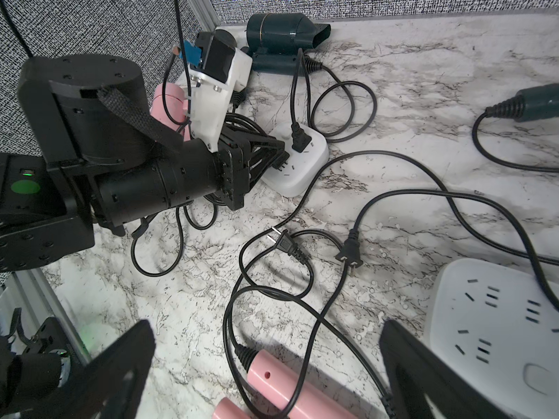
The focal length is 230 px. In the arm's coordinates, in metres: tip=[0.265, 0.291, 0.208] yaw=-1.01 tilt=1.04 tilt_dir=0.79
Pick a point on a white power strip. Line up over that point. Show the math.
White power strip: pixel (497, 332)
Where the gripper would land: (334, 348)
Gap right in the picture ≈ 0.136 m
Gap up in the picture ≈ 0.010 m
Picture right, in the arm's axes = (cos(yaw), sin(yaw)) = (cos(-1.01), sin(-1.01)) = (0.532, -0.847)
Picture up, in the arm's axes = (-sin(yaw), cos(yaw)) = (0.847, 0.532)
Move = gap right × picture right + gap up × picture up = 0.136 × (0.532, -0.847) + 0.010 × (0.847, 0.532) = (0.081, -0.110) m
New position = tip + move = (0.265, 0.291) + (0.081, -0.110) = (0.346, 0.181) m
Distance to move = √(0.081² + (-0.110)²) = 0.137 m
Lined up before the move (within 0.02 m)? 0.137 ≥ 0.02, so no
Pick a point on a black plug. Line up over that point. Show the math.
Black plug: pixel (301, 138)
Where the gripper would land: (334, 348)
Gap right in the picture ≈ -0.006 m
Gap up in the picture ≈ 0.235 m
Picture right, in the arm's axes = (cos(yaw), sin(yaw)) = (cos(-1.01), sin(-1.01)) = (0.532, -0.847)
Picture up, in the arm's axes = (-sin(yaw), cos(yaw)) = (0.847, 0.532)
Move = gap right × picture right + gap up × picture up = -0.006 × (0.532, -0.847) + 0.235 × (0.847, 0.532) = (0.196, 0.130) m
New position = tip + move = (0.265, 0.291) + (0.196, 0.130) = (0.461, 0.421) m
Distance to move = √(0.196² + 0.130²) = 0.235 m
Lined up before the move (within 0.02 m)? 0.235 ≥ 0.02, so no
